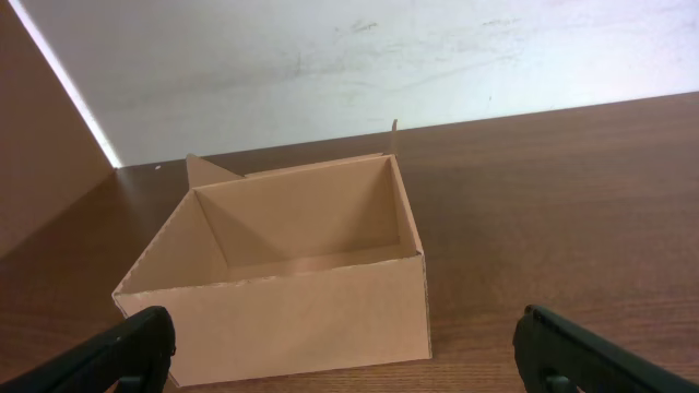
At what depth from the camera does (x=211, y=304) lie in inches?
8.97

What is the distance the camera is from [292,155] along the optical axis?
0.604 meters

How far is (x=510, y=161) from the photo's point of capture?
1.516 ft

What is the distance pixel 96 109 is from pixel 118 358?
73.8 cm

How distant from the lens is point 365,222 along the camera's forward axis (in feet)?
1.173

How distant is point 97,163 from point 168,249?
1.709ft

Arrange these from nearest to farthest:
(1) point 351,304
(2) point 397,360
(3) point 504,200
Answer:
(1) point 351,304 → (2) point 397,360 → (3) point 504,200

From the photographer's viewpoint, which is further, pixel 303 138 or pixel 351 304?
pixel 303 138

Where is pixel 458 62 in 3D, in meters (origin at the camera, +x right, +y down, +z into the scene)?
(0.165, -0.209, 0.545)

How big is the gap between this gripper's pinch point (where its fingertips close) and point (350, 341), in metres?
0.165

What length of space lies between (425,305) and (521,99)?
0.467 m

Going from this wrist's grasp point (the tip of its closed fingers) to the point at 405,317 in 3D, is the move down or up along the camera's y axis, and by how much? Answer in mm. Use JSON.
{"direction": "down", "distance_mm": 45}

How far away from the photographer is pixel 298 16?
0.529 metres

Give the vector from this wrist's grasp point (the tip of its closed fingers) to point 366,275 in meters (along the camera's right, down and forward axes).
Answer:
(0.010, 0.014, 0.120)

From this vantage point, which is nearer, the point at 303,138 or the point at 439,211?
the point at 439,211

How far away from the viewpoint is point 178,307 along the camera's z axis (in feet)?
0.753

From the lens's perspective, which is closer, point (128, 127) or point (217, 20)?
point (217, 20)

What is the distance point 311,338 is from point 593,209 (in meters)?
0.307

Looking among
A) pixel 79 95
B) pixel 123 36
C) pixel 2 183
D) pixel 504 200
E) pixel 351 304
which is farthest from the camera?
pixel 79 95

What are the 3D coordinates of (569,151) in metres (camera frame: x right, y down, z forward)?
(0.283, -0.061, 0.457)

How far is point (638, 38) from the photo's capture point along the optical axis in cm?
50.3

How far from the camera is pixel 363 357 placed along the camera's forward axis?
25.6 centimetres

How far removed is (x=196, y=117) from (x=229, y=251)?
365mm

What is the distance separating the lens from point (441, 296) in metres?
0.300

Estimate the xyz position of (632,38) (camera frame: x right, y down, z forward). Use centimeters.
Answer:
(40.4, -22.9, 50.4)

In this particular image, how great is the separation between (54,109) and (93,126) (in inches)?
2.75

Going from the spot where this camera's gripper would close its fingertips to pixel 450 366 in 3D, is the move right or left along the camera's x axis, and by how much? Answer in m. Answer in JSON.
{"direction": "right", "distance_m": 0.071}
